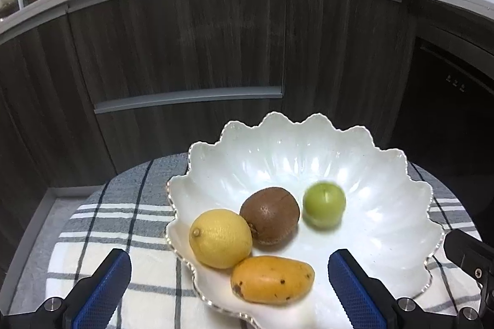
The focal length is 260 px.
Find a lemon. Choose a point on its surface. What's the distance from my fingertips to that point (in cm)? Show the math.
Where the fingertips would meet: at (229, 246), depth ≈ 13.1 cm
Lemon: at (220, 238), depth ≈ 20.5 cm
Forward = object depth - fingertip depth = 20.5 - 13.1 = 7.4 cm
Right of the fingertips ≈ -0.7 cm
Down from the fingertips ≈ 1.2 cm
Total distance = sqrt(forward^2 + right^2 + down^2) = sqrt(7.4^2 + (-0.7)^2 + 1.2^2) = 7.5 cm
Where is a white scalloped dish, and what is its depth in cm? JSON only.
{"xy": [370, 167], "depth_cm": 29.9}
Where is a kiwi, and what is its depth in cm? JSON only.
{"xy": [270, 216], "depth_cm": 24.0}
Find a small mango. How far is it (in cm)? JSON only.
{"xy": [271, 279], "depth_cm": 19.5}
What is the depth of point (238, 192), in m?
0.321
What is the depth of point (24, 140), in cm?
77.0
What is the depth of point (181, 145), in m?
0.832
